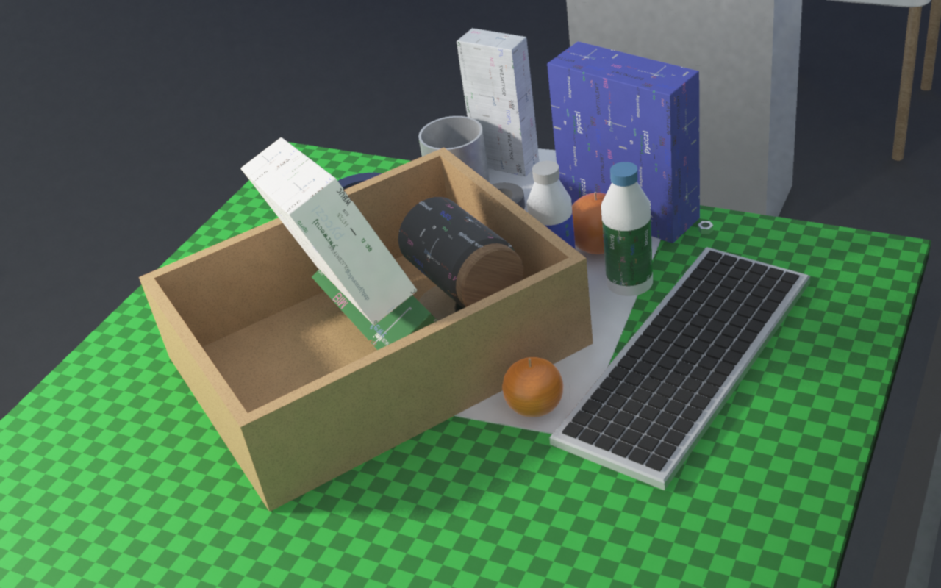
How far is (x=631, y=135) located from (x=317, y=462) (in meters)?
0.536

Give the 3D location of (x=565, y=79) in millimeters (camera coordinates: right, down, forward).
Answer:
(114, -257, 1398)

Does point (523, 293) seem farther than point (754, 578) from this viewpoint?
Yes

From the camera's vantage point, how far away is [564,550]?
109.1 cm

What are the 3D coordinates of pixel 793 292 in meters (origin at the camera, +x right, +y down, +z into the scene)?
(0.363, -0.001, 1.316)

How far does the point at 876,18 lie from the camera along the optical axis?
3.685 m

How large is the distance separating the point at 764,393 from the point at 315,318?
53.2 cm

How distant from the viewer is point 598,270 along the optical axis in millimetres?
1412

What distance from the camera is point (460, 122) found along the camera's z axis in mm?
1574

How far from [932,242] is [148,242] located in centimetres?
202.4

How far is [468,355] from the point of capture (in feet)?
3.984

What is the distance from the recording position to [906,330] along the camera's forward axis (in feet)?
4.206

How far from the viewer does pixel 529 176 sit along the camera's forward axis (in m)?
1.595

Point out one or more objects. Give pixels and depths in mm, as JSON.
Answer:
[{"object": "bottle", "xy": [627, 233], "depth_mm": 1311}, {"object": "box", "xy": [501, 98], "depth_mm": 1533}]

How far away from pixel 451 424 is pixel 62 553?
411 millimetres

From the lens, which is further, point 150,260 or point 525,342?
point 150,260

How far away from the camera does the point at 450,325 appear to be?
46.44 inches

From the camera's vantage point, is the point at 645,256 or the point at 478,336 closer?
the point at 478,336
